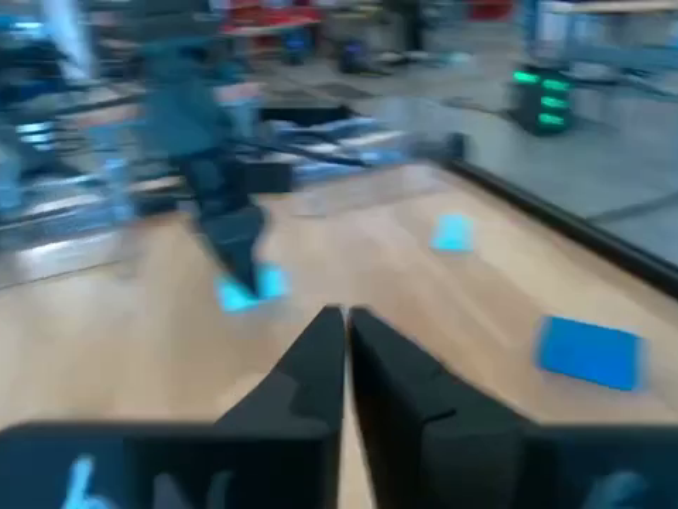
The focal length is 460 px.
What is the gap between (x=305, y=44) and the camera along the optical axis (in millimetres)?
4838

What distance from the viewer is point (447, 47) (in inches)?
208.30

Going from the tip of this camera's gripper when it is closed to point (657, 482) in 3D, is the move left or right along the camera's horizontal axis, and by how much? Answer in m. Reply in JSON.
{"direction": "right", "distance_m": 0.023}

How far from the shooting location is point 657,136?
10.384 ft

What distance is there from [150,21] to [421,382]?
1.401 ft

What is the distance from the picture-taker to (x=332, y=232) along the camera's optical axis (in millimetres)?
604

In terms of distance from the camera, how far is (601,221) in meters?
2.30

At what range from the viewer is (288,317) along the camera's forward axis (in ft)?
1.49

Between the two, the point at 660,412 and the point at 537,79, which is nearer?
the point at 660,412

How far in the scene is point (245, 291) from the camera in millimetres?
463

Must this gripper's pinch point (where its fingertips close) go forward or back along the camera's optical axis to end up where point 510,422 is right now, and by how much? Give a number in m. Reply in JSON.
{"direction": "back", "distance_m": 0.050}

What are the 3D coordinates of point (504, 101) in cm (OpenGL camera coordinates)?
(142.0, 132.1, -405.7)

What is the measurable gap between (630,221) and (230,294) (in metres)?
2.36

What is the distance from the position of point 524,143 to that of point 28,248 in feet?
10.87

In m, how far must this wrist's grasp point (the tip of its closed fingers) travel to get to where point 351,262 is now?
0.43

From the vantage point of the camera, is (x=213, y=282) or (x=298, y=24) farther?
(x=298, y=24)

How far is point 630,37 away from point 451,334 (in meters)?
3.89

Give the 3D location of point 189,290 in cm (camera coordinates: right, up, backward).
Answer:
(-17.1, -4.1, -51.3)

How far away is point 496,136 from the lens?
350.7 cm

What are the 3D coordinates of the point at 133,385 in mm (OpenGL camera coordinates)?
(-181, -115, -387)

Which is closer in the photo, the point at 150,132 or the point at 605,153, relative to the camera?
the point at 150,132

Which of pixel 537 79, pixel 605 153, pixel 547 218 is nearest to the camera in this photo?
pixel 547 218

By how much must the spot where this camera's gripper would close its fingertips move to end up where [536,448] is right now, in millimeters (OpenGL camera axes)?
(14, 2, 71)

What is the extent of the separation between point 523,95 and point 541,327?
356.3cm

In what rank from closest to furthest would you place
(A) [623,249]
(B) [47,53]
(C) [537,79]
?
(A) [623,249], (B) [47,53], (C) [537,79]

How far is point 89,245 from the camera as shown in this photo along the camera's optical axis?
0.64 m

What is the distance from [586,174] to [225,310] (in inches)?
112.72
